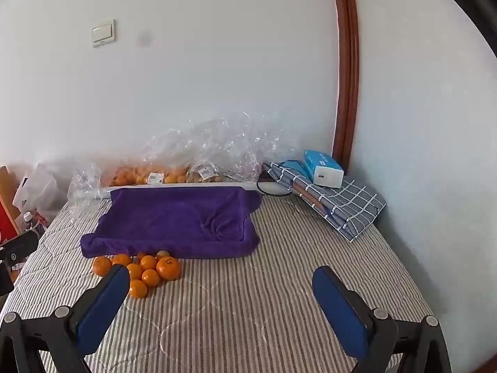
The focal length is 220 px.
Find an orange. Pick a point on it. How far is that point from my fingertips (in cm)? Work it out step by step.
Where the fingertips would meet: pixel (223, 264), depth ≈ 12.9 cm
Orange: pixel (167, 267), depth ≈ 35.0 cm
Forward = object depth - fingertip depth = 35.0 - 12.9 = 22.1 cm
Right of the fingertips ≈ -9.3 cm
Down from the fingertips ≈ 7.1 cm
Distance = √(forward² + right² + down²) = √(22.1² + (-9.3)² + 7.1²) = 25.0 cm
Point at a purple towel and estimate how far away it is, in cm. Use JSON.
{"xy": [192, 223], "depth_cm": 48.4}
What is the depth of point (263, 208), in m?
0.537
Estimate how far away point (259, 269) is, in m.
0.380
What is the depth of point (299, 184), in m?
0.508
